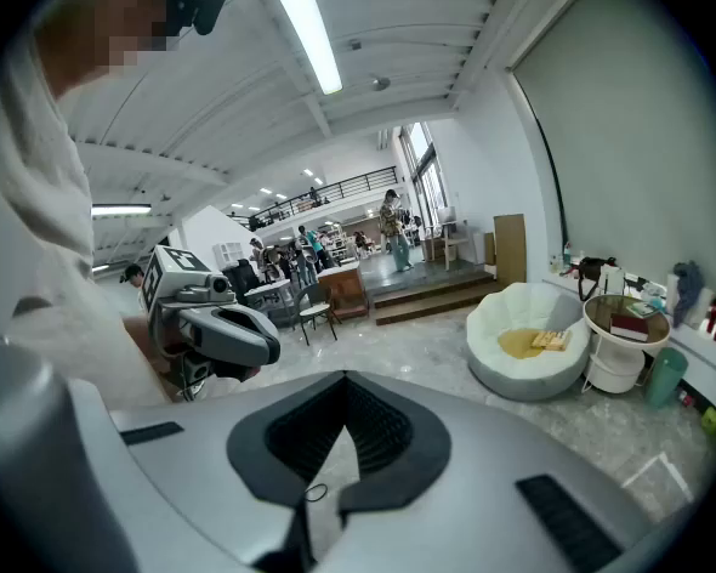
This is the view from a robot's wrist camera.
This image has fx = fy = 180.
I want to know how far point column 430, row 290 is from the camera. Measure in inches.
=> 99
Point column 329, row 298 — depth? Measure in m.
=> 2.49
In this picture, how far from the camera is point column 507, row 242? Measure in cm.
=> 204
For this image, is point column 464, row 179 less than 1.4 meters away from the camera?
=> no
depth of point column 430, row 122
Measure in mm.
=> 2948
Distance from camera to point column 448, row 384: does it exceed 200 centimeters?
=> no
